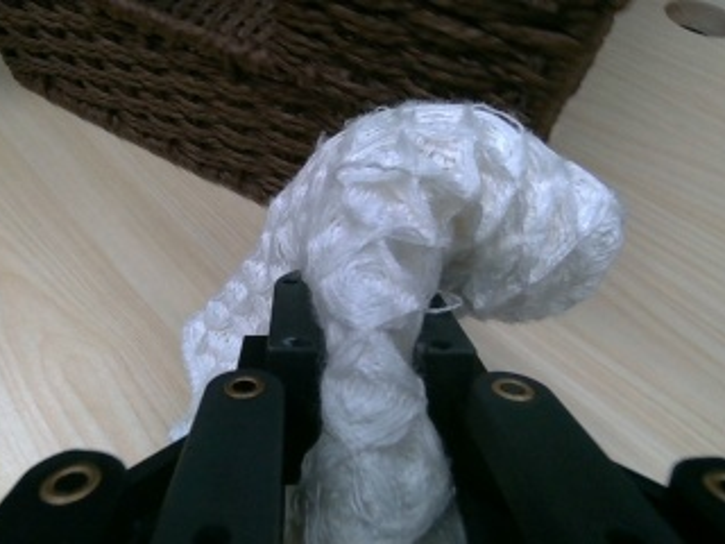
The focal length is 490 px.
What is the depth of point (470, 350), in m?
0.078
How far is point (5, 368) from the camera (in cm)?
17.6
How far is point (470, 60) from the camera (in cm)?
13.1
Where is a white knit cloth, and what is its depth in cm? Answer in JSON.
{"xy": [433, 202], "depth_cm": 8.4}
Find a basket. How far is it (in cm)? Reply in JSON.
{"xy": [218, 82], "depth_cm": 18.3}
